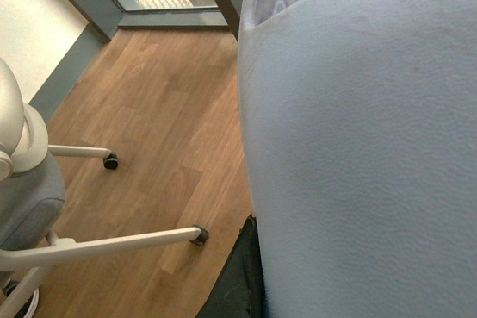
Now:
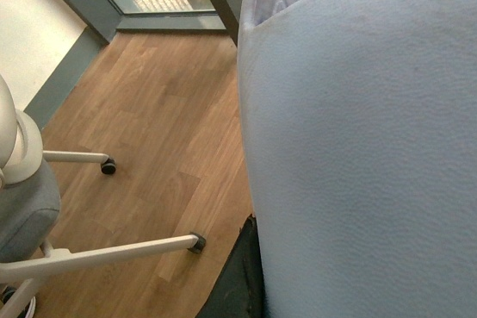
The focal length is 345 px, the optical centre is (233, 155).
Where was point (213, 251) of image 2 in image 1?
[216, 243]
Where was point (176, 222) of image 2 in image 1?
[179, 215]
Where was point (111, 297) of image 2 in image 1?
[114, 290]
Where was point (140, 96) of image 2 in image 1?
[142, 92]
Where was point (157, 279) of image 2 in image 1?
[160, 271]
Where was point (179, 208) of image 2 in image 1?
[181, 202]
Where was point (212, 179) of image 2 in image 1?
[214, 173]
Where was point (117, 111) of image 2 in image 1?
[119, 107]
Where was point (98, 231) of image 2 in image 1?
[101, 225]
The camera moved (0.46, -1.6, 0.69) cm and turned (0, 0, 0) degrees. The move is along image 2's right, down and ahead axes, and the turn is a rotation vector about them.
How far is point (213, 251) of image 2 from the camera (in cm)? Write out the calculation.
Same point in image 1: (216, 243)
Lens distortion: small
Without the rotation = (216, 243) rotated by (0, 0, 0) degrees = (216, 243)
Parallax in y = 243 - 251 = -8 px, too small to triangulate
Depth ≈ 78.6 cm
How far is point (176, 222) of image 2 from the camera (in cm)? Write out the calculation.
Same point in image 1: (179, 215)
Lens distortion: small
Without the rotation = (179, 215) rotated by (0, 0, 0) degrees = (179, 215)
Parallax in y = 215 - 222 = -7 px, too small to triangulate
Depth ≈ 86.7 cm
